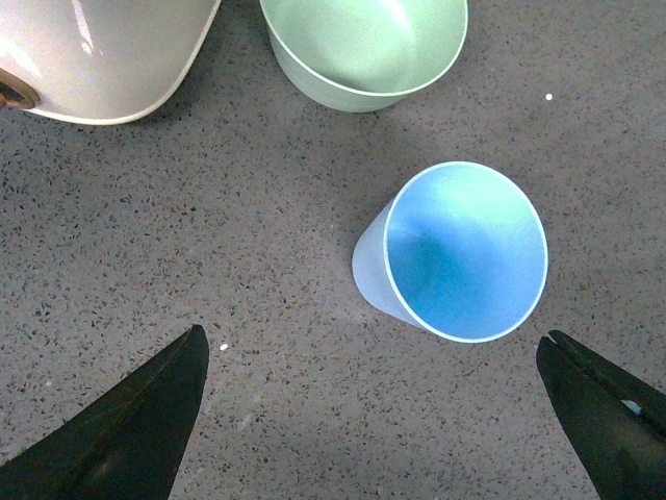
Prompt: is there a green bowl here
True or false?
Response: True.

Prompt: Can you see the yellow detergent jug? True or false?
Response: False.

